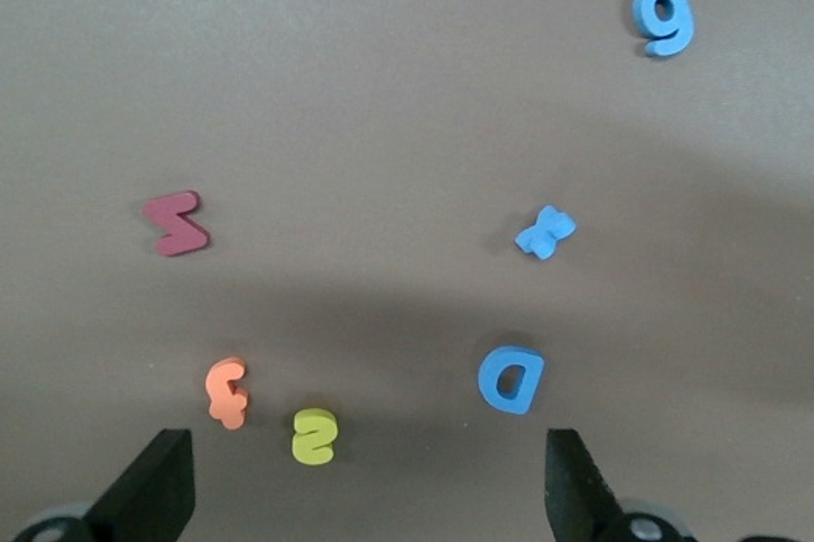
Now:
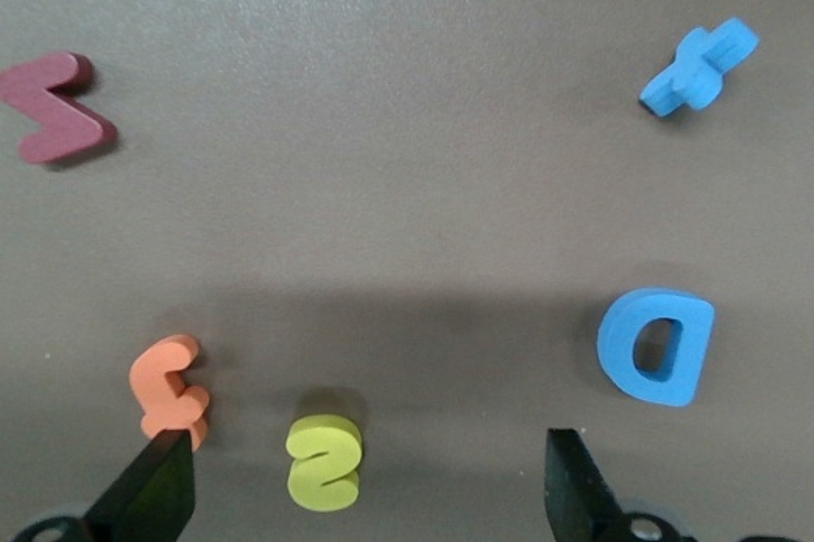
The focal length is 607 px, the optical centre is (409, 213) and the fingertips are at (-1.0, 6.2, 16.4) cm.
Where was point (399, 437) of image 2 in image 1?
[360, 422]
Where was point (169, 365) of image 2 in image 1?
[229, 375]
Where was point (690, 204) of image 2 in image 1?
[537, 301]
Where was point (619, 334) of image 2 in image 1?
[491, 371]
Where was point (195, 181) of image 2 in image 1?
[254, 265]
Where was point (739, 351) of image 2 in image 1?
[557, 384]
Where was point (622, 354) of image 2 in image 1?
[491, 382]
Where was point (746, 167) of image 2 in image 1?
[570, 282]
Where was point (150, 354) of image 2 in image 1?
[218, 368]
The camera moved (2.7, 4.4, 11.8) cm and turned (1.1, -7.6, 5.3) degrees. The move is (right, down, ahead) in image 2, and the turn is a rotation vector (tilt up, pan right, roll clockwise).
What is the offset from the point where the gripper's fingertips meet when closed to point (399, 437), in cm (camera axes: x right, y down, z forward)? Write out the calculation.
Match in image 1: (360, 422)
Lens distortion: small
Without the rotation = (360, 422) rotated by (-1.1, 7.6, -5.3) degrees = (461, 435)
Parallax in x = 461 - 399 = 62 px
Pixels from centre = 461 - 409 = 52 px
Depth = (focal length · move right - pixels from centre · move ahead) / parallax = (607 · 2.7 - 52 · 11.8) / 62 = (1638.9 - 613.6) / 62 = 1025.3 / 62 = 16.5 cm
Right of the camera = (x - centre x) · depth / focal length = (399 - 409) · 16.5 / 607 = -0.3 cm
Down from the camera = (y - centre y) · depth / focal length = (437 - 213) · 16.5 / 607 = 6.1 cm
From the fingertips = (right, down, depth) - fingertips = (-0.3, 6.1, 16.5) - (-1.0, 6.2, 16.4) = (0.7, -0.1, 0.1) cm
Would the fingertips close on that exact spot? yes
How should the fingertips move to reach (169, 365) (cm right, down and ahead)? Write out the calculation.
Match in image 1: (229, 375)
Lens distortion: small
Without the rotation = (229, 375) rotated by (-1.1, 7.6, -5.3) degrees = (329, 395)
Parallax in x = 329 - 169 = 160 px
Pixels from centre = 329 - 409 = -80 px
Depth = (focal length · move right - pixels from centre · move ahead) / parallax = (607 · 2.7 - (-80) · 11.8) / 160 = (1638.9 - (-944)) / 160 = 2582.9 / 160 = 16.1 cm
Right of the camera = (x - centre x) · depth / focal length = (169 - 409) · 16.1 / 607 = -6.4 cm
Down from the camera = (y - centre y) · depth / focal length = (365 - 213) · 16.1 / 607 = 4.0 cm
From the fingertips = (right, down, depth) - fingertips = (-6.4, 4.0, 16.1) - (-1.0, 6.2, 16.4) = (-5.4, -2.2, -0.3) cm
Would the fingertips close on that exact spot? no
